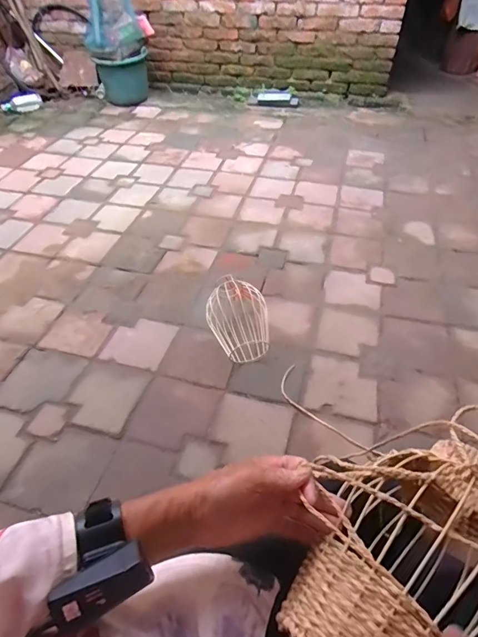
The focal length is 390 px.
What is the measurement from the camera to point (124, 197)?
1.892 meters

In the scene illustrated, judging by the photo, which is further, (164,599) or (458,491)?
(458,491)

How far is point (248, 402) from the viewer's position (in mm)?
1031

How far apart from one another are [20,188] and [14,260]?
674mm

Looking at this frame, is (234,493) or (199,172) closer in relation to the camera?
(234,493)

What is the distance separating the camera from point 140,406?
3.466 feet

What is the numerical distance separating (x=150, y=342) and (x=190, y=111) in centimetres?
200.6

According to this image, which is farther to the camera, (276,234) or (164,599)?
(276,234)

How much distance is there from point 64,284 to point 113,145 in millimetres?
1180

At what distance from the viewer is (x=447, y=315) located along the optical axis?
131.4 cm

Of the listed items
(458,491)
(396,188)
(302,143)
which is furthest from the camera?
(302,143)

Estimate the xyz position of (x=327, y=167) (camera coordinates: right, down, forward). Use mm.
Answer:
(464, -793, 2067)

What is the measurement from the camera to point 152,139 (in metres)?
2.446

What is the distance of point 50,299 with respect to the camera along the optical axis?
4.472ft

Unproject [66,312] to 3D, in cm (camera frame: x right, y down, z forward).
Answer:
(-58.2, -2.0, 133.1)

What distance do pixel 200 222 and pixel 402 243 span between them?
82.4 centimetres

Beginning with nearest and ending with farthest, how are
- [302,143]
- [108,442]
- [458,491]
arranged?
[458,491], [108,442], [302,143]

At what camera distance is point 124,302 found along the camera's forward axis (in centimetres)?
133.1

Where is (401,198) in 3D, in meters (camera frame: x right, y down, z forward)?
(0.740, -0.549, 1.801)

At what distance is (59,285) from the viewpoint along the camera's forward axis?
4.656ft

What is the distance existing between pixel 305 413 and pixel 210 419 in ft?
0.812

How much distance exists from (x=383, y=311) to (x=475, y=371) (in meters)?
0.323

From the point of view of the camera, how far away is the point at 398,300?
1.367 metres
